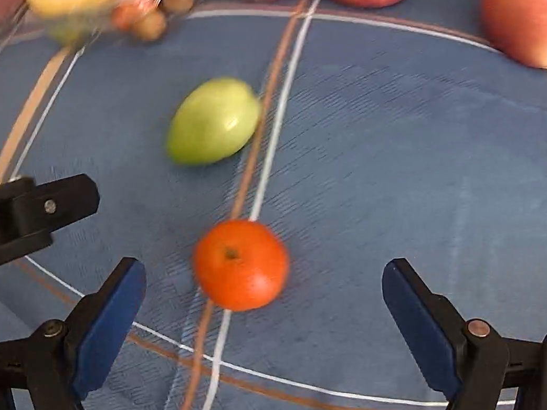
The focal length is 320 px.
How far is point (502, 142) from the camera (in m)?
0.14
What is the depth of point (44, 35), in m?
0.30
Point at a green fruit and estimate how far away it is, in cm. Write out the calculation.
Location: (214, 122)
Endpoints: (175, 161), (250, 86)
Apparent size = √((250 - 175)² + (161 - 86)²) = 106 px
True size ≈ 5.5 cm
Distance from the camera = focal length × true size / apparent size = 320 × 5.5 / 106 = 16.6 cm
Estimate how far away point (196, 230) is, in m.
0.16
